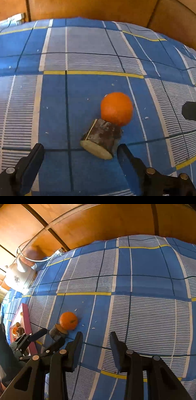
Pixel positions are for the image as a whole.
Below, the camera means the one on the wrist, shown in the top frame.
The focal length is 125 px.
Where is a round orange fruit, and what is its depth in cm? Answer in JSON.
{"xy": [116, 110], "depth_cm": 12.2}
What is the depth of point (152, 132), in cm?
14.5
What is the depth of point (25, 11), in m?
0.241
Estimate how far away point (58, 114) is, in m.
0.143
